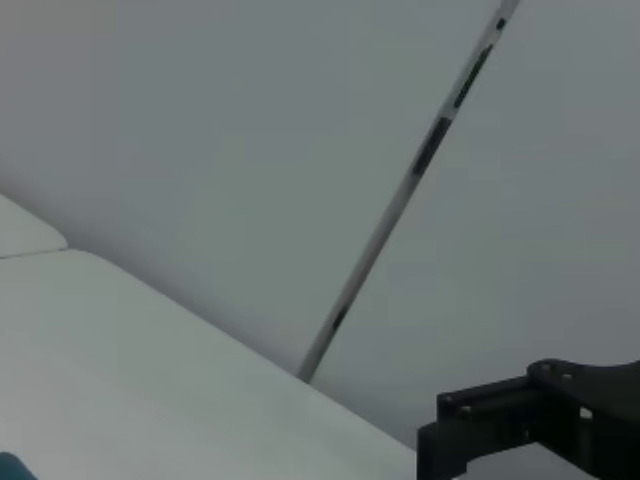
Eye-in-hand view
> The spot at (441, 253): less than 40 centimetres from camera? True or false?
False.
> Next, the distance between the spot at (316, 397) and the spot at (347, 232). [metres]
Estimated: 0.115 metres.
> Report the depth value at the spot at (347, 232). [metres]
Around 0.835 metres.
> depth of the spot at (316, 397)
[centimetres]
It's about 81.6 centimetres away.
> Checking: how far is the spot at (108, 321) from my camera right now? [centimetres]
75.2 centimetres.
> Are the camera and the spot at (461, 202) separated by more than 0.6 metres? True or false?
True.
